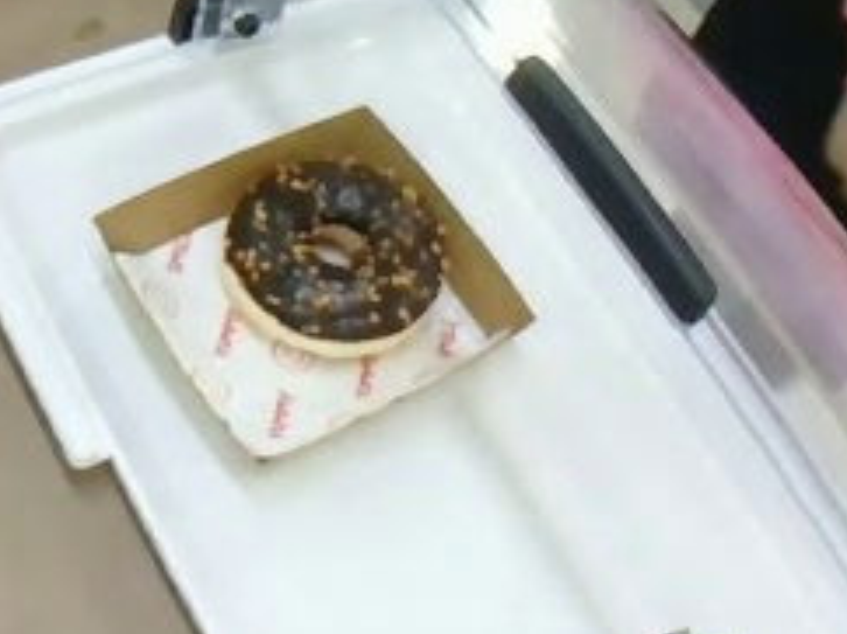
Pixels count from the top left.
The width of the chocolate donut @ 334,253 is 9.1 cm.
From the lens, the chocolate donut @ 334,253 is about 52.5 cm away.
